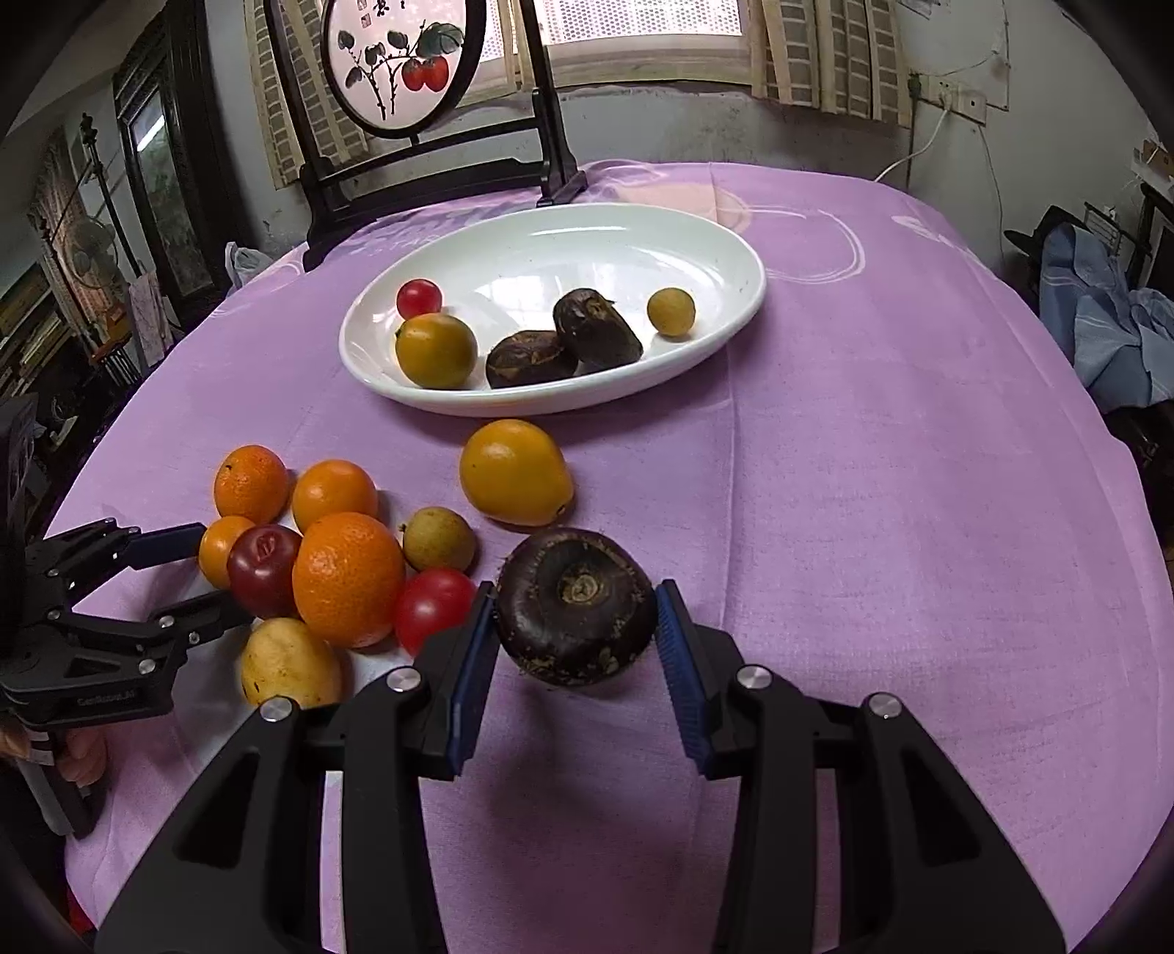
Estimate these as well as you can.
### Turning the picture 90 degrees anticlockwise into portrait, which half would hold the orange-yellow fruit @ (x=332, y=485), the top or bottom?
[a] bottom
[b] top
a

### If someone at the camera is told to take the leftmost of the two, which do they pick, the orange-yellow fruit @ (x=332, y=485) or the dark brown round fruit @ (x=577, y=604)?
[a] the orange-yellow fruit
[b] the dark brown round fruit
a

